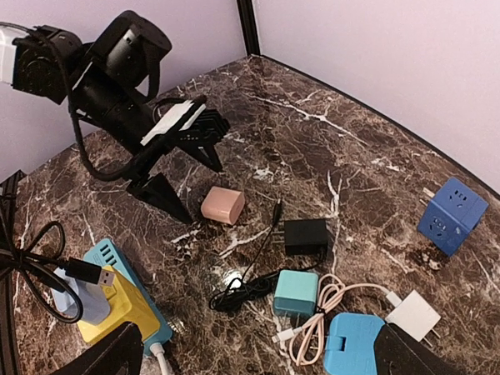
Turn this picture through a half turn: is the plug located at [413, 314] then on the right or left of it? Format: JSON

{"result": "left"}

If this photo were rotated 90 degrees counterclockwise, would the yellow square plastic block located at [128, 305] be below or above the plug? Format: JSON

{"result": "below"}

